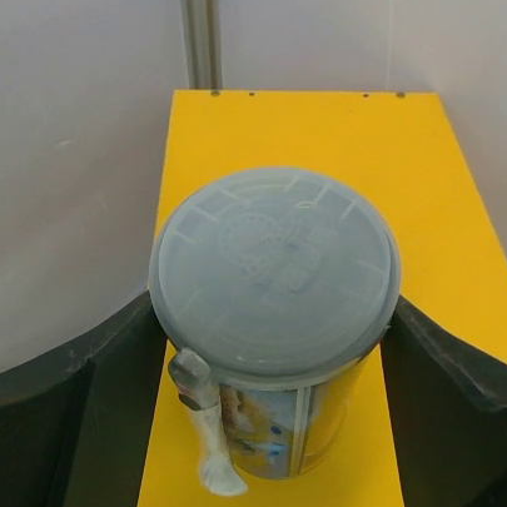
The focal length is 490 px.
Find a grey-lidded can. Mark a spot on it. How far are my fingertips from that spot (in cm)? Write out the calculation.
Where the fingertips would meet: pixel (269, 303), depth ≈ 14.9 cm
Grey-lidded can: pixel (274, 273), depth ≈ 12.3 cm
Ahead = object depth - fingertip depth = 12.3 - 14.9 = -2.6 cm
Right of the fingertips ≈ 0.2 cm
Down from the fingertips ≈ -1.1 cm
Distance = sqrt(ahead^2 + right^2 + down^2) = sqrt((-2.6)^2 + 0.2^2 + (-1.1)^2) = 2.8 cm
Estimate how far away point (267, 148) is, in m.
0.382
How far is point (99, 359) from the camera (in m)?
0.091
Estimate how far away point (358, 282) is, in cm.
12.2
